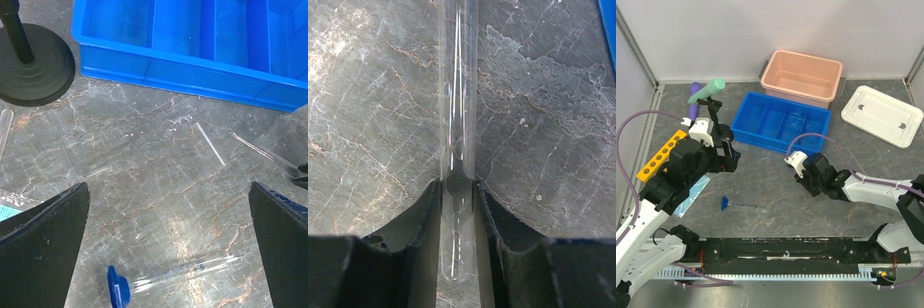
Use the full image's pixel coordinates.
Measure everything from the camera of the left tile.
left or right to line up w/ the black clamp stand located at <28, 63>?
Hmm, left.
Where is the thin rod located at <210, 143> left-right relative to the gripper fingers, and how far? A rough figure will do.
Looks like 57 mm to the right.
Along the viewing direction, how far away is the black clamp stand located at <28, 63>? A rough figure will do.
I'd say 337 mm.
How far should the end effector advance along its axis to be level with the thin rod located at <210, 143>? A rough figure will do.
Something like 186 mm.
